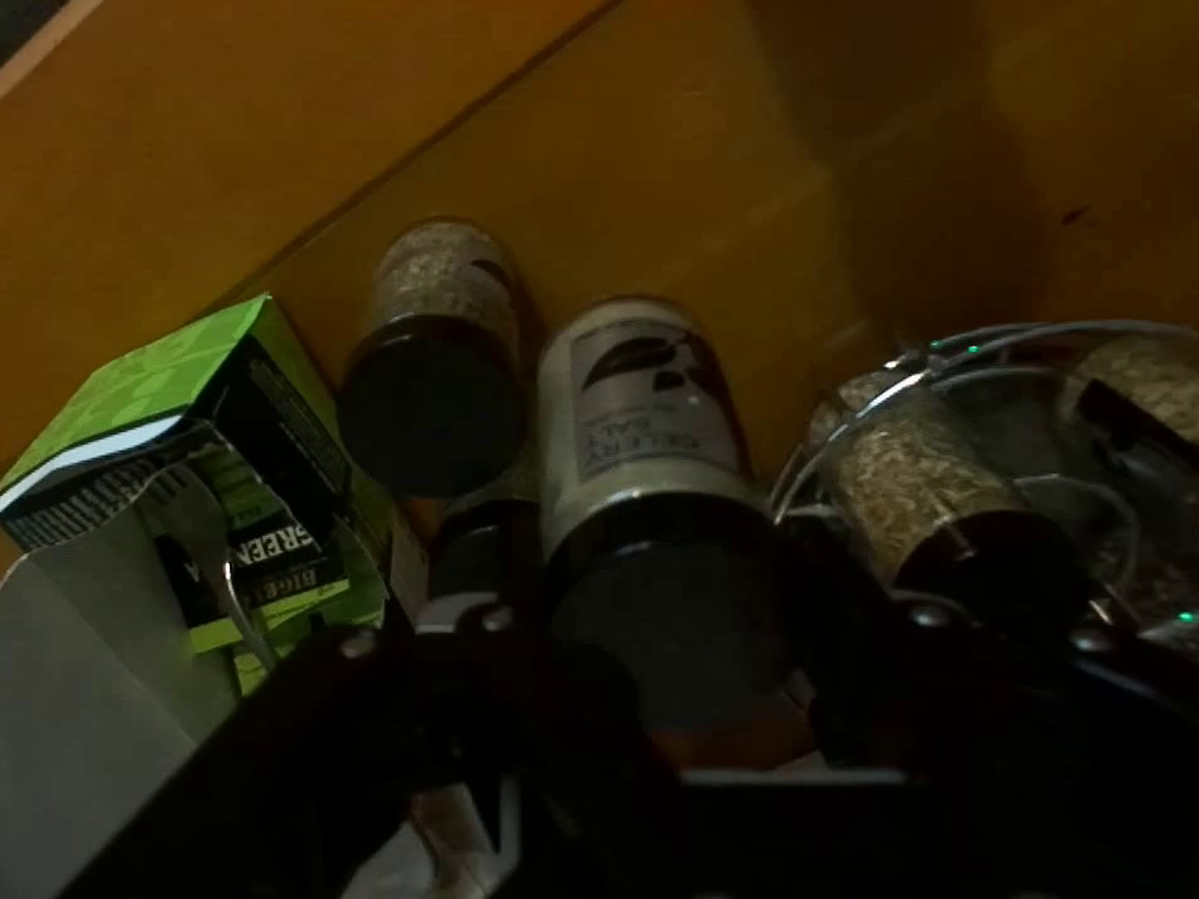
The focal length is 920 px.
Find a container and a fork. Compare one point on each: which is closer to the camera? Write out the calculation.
Container: pixel (434, 395), depth ≈ 21.3 cm
Fork: pixel (184, 501), depth ≈ 28.5 cm
Compare the depths: 21.3 < 28.5
Closer: container
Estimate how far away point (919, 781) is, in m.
0.09
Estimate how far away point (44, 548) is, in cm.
25.1
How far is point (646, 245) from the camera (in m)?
0.28
